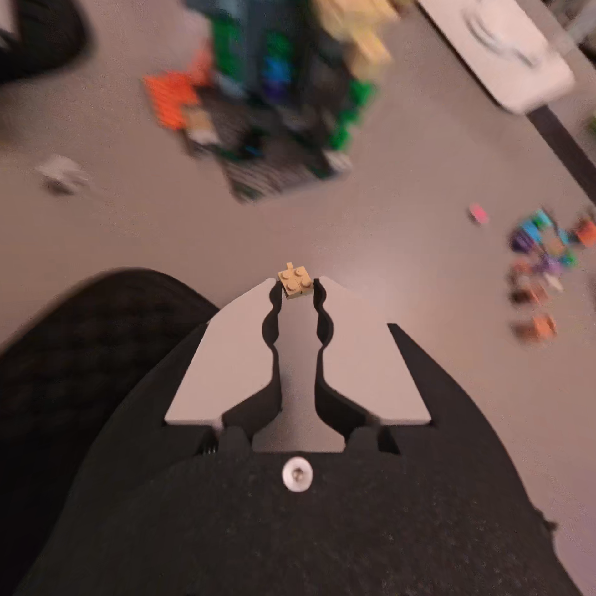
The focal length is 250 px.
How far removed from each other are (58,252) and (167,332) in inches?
3.77

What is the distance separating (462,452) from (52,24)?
34.4 centimetres

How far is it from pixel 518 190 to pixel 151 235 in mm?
362

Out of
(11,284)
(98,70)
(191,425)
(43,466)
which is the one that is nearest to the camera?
(191,425)

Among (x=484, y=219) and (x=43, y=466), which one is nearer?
(x=43, y=466)

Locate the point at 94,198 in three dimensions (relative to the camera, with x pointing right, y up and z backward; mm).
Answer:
(-145, 71, -179)

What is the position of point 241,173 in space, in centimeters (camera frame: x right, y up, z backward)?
(-4.6, 10.2, -20.4)

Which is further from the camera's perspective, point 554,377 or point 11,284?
point 554,377

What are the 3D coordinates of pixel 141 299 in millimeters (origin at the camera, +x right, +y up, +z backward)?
(-96, -1, -154)

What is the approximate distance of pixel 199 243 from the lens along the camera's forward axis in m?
0.188

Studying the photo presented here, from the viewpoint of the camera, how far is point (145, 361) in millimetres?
146

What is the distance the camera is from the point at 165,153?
0.198 meters

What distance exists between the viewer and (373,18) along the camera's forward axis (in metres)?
0.140

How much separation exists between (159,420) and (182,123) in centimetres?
22.9

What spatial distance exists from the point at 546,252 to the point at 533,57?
0.273 metres

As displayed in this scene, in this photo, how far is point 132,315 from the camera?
0.150m

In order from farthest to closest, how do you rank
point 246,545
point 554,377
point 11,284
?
point 554,377 > point 11,284 > point 246,545

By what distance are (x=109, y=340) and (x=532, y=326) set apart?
0.317m

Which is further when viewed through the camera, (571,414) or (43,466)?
(571,414)

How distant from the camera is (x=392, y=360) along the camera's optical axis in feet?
0.260

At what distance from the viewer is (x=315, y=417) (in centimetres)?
17.7

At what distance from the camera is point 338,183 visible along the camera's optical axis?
226 mm

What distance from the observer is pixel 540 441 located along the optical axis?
20.9 cm
